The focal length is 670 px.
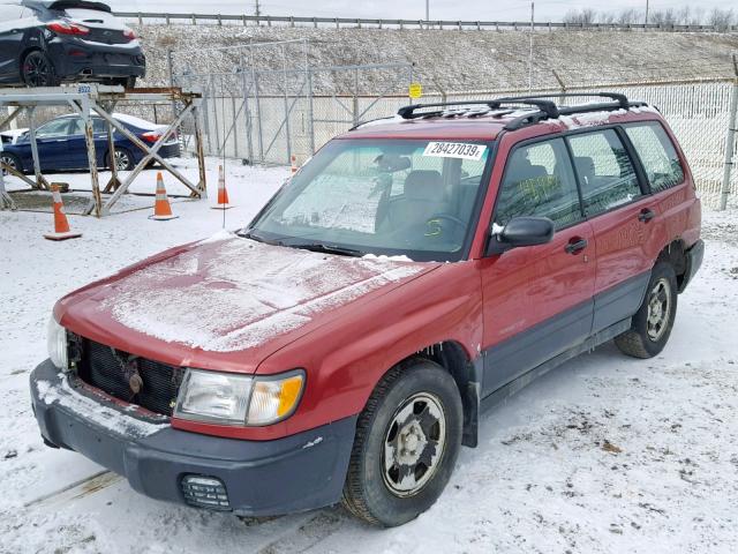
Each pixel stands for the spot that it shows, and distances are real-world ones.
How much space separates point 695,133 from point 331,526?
12179 millimetres

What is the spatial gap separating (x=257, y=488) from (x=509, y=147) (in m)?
2.15

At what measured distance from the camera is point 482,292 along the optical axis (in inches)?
126

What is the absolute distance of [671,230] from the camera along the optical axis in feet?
15.6

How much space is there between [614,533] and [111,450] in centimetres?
212

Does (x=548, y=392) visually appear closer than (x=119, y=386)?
No

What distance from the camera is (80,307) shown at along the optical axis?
309 centimetres

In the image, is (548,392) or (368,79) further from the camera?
(368,79)

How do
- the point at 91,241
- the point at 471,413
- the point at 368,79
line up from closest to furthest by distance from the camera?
the point at 471,413
the point at 91,241
the point at 368,79

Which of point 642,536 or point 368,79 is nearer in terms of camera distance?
point 642,536

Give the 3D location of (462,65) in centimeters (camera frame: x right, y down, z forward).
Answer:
(839, -1889, 6019)

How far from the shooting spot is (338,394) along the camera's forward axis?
2551mm

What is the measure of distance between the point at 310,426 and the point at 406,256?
109 cm

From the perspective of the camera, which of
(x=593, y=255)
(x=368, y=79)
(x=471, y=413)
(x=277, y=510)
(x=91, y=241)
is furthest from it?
(x=368, y=79)

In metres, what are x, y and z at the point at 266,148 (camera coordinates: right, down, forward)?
(-2.96, -3.73, 19.56)

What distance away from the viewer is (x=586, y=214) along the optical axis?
13.0 feet

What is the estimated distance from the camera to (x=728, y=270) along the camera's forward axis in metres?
7.03

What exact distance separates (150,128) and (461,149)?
14076 mm

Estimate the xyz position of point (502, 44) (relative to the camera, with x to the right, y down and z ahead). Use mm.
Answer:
(12949, -22591, 65562)

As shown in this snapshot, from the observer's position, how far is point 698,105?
474 inches

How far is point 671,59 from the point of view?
6806cm

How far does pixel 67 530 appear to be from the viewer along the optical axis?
9.84 feet

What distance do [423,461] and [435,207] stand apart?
1.27 meters
